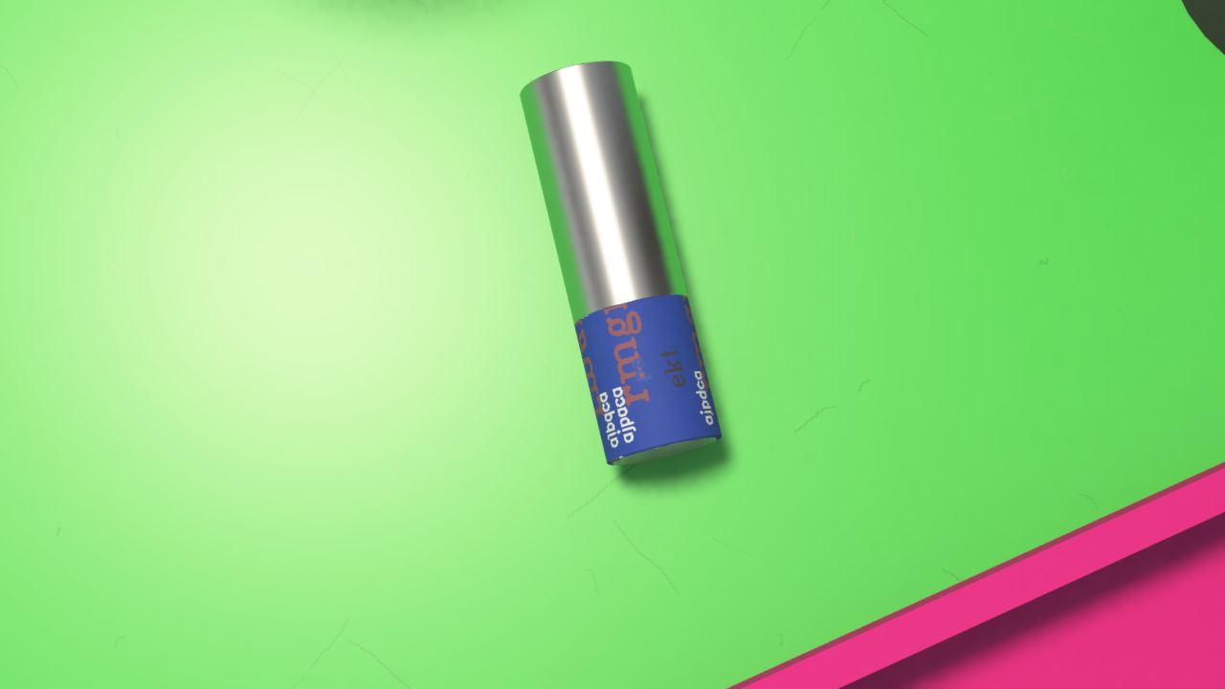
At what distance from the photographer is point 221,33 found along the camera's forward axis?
14.28 inches

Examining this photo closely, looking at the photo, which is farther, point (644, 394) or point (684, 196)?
point (684, 196)

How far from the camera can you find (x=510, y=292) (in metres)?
0.355

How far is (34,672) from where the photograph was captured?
344 millimetres

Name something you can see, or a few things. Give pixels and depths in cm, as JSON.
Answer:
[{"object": "battery", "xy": [619, 263], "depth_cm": 33.5}]

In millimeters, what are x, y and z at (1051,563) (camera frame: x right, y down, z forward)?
(74, 37, 323)

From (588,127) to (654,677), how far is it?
0.324ft

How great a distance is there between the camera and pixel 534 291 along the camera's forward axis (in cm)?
35.5

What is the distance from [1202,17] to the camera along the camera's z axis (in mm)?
360

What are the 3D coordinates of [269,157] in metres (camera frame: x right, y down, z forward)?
(-0.064, -0.035, 0.359)

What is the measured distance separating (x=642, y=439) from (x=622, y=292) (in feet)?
0.085

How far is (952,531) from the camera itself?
0.348 meters

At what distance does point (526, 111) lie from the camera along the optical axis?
1.136 ft

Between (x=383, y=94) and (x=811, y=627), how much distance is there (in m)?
0.127

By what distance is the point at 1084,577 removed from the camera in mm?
344

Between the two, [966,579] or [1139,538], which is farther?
[966,579]
